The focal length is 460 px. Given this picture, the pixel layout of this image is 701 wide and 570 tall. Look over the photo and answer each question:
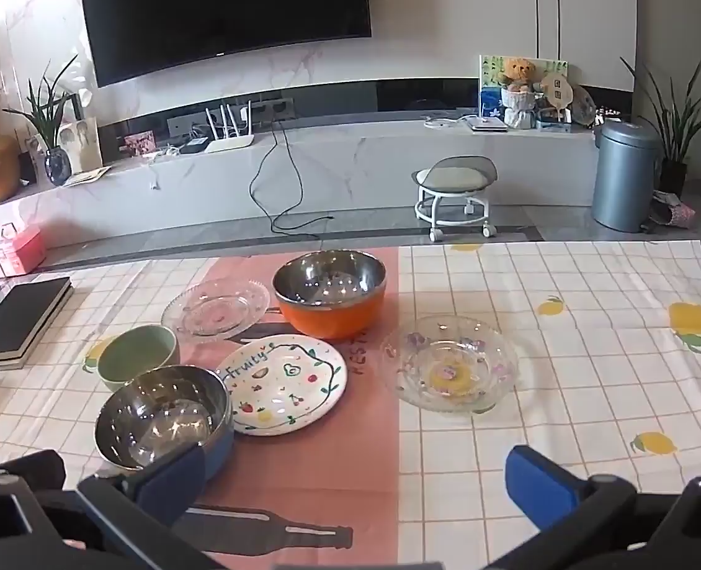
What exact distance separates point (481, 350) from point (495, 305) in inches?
3.91

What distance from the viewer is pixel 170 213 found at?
1897 mm

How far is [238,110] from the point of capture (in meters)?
1.86

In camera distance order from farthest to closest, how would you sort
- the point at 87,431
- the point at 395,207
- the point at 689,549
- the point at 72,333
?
the point at 395,207, the point at 72,333, the point at 87,431, the point at 689,549

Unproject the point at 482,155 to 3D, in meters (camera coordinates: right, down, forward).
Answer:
(0.501, -0.504, 1.698)

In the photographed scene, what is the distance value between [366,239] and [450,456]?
128.3cm

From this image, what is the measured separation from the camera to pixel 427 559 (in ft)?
0.98

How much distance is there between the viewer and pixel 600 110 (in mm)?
1680

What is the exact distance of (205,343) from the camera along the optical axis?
21.33 inches

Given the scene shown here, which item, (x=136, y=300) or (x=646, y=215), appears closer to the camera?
(x=136, y=300)

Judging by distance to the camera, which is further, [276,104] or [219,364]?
[276,104]

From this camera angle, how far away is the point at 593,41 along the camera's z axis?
5.235 feet

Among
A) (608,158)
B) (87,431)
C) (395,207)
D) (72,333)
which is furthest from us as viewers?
(395,207)

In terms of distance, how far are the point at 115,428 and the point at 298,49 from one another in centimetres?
177.4

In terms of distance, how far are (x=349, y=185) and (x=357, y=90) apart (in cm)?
43.9

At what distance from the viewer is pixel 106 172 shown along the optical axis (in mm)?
1862

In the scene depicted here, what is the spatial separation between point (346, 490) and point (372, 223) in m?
1.44

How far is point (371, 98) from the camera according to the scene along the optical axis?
187.5cm

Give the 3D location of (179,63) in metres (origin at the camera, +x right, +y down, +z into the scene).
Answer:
(-0.708, -0.943, 1.710)

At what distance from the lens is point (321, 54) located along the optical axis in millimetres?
1760

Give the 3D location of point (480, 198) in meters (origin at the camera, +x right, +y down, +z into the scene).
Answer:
(0.435, -0.298, 1.520)

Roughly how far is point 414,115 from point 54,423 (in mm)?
1796
